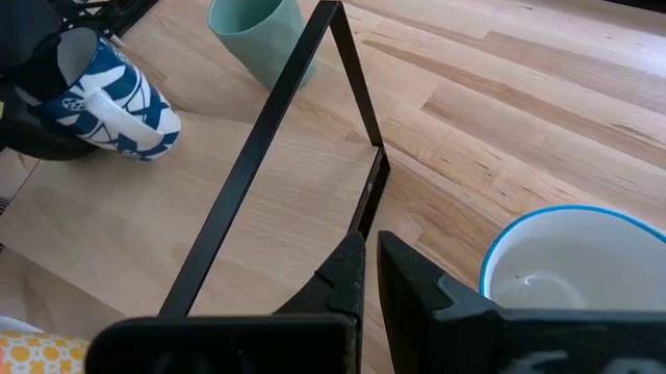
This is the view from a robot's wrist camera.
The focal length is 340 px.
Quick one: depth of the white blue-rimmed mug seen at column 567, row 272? 21.6 centimeters
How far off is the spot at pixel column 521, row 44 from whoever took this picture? 32.6 centimeters
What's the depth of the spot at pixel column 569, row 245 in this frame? 18.3 centimeters
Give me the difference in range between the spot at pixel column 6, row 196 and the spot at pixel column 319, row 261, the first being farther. 22.1 centimeters
